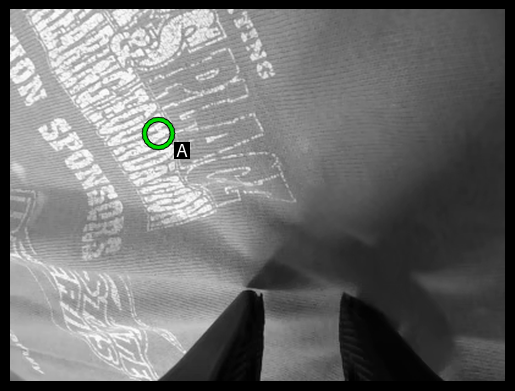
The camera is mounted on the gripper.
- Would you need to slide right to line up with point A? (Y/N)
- N
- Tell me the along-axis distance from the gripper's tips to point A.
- 1.3 cm
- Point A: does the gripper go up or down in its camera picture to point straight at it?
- up
